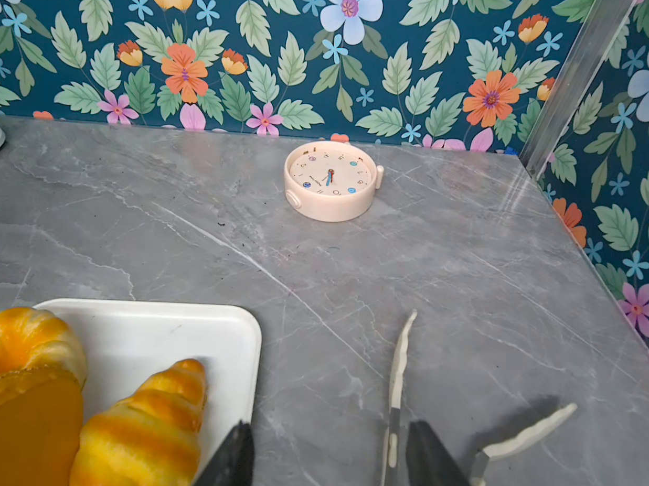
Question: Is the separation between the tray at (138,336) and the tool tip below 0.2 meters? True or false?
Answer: false

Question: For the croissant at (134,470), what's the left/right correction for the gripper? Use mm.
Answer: left by 116 millimeters

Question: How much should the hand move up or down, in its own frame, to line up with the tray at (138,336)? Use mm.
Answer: down by 132 millimeters

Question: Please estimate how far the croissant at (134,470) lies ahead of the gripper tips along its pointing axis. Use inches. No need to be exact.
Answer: ~3 inches

